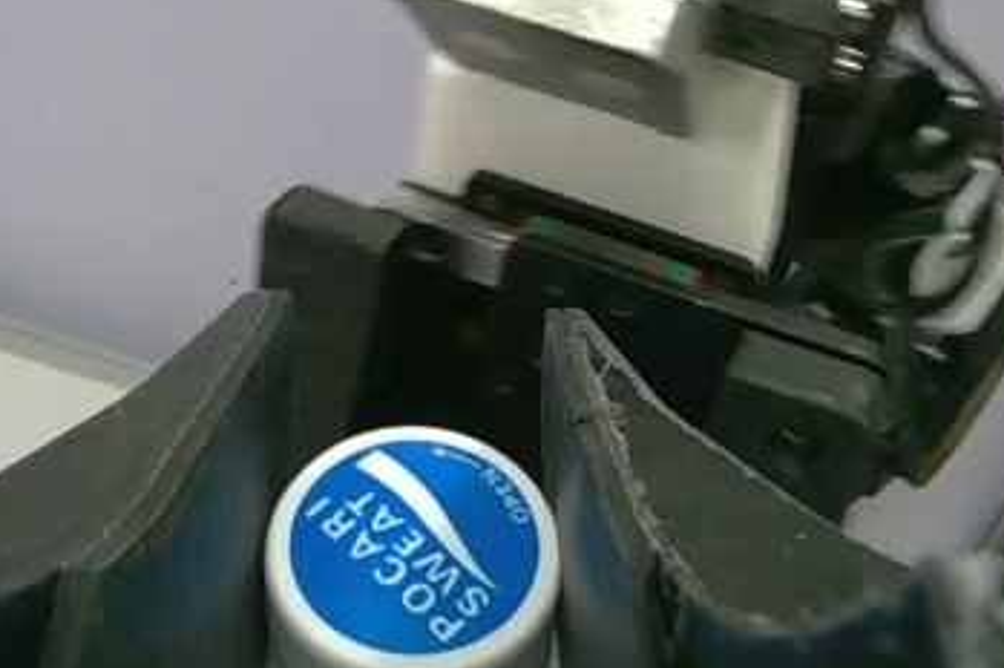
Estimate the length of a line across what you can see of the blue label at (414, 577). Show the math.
True span ≈ 2.1 cm
Opposite edges: (414, 441), (414, 652)
Span in the image = 652 - 441 = 211 px
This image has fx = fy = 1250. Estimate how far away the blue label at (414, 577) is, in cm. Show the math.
Depth = focal length * true span / span in the image = 1250 * 2.1 / 211 = 12.4 cm
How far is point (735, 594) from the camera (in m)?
0.068
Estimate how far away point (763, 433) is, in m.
0.170
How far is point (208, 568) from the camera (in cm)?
9.9
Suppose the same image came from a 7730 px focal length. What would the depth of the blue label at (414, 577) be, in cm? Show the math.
Depth = focal length * true span / span in the image = 7730 * 2.1 / 211 = 76.9 cm
